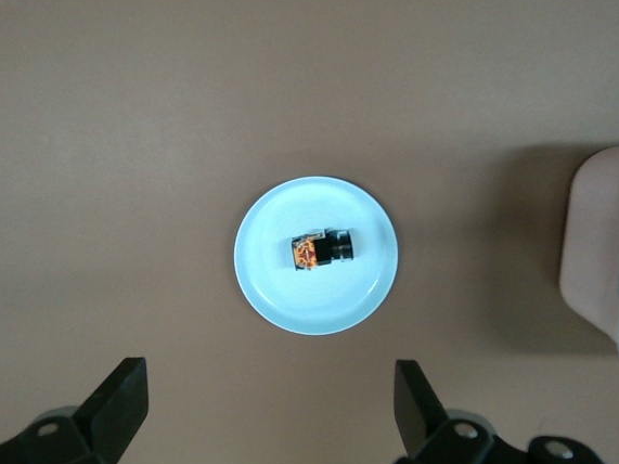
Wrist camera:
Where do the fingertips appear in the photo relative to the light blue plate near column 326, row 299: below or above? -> below
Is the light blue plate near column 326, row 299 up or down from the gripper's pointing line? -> down
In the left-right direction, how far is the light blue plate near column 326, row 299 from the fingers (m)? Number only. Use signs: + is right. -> +0.045
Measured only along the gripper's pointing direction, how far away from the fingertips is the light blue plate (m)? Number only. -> 0.334
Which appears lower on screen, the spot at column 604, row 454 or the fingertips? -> the spot at column 604, row 454
